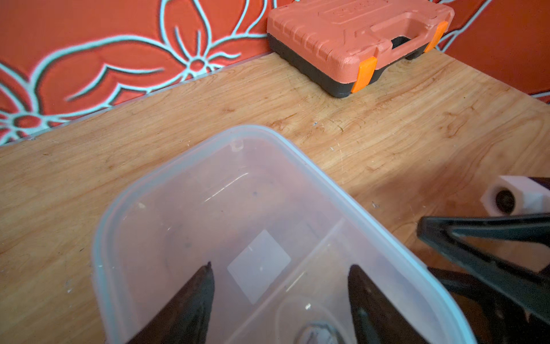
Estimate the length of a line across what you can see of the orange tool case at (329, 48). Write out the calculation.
Actual size: about 27.6 cm
Edge pixels: (271, 48), (432, 48)
Apparent size = 432 - 271 = 161 px
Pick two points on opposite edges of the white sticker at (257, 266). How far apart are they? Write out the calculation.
Actual size: about 3.5 cm
Edge pixels: (242, 251), (273, 281)
Apparent size = sqrt((273 - 242)^2 + (281 - 251)^2) = 43 px
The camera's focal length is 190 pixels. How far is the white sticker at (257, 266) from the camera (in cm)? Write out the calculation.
Distance from the camera = focal length * actual size / apparent size = 190 * 3.5 / 43 = 15.5 cm
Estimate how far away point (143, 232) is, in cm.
17.9
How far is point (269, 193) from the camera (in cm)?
20.1
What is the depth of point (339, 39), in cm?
26.3
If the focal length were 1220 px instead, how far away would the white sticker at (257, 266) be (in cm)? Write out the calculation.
Distance from the camera = focal length * actual size / apparent size = 1220 * 3.5 / 43 = 99.3 cm
